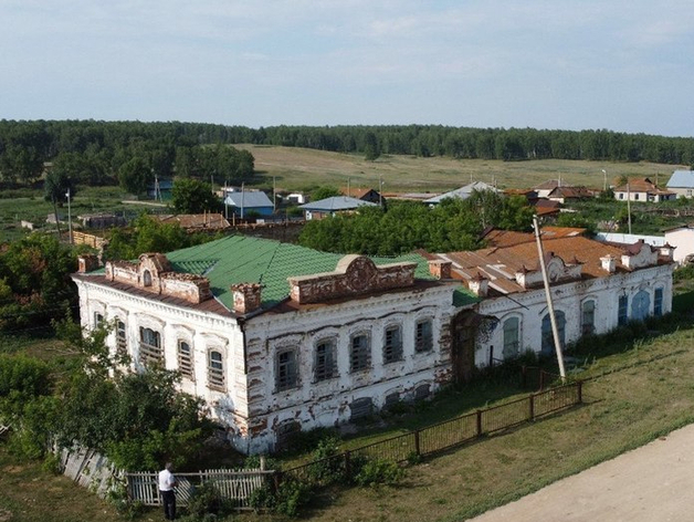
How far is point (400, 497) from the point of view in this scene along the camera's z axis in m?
15.3

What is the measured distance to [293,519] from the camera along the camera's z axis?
47.6ft

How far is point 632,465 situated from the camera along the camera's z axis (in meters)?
16.5

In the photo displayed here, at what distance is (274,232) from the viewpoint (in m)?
52.7

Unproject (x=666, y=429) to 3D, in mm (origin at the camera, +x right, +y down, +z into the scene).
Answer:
(7875, 4148, 18406)

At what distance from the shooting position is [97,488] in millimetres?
15812

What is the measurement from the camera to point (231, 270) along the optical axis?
68.0 ft

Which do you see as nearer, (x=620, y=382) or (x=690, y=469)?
(x=690, y=469)

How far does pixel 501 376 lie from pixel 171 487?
38.9ft

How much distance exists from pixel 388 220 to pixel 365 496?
25846 mm

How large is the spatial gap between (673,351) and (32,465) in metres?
20.4

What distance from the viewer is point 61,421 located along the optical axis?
16109 millimetres

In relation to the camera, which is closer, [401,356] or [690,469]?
[690,469]

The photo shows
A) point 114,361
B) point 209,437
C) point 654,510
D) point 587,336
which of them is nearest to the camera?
point 654,510

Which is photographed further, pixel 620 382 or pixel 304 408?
pixel 620 382

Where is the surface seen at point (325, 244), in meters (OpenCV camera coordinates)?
(-1.10, -0.82, 38.12)

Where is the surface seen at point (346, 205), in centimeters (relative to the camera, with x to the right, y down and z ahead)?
(-5, -522, 6994)

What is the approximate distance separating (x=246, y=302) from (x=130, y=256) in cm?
1545

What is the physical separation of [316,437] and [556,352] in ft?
30.7

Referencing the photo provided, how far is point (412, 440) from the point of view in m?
17.7

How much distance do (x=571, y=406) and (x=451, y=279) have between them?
16.0 feet

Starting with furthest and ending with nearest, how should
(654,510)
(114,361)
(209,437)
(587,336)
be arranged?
(587,336) > (114,361) > (209,437) > (654,510)

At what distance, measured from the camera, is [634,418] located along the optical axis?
1952cm
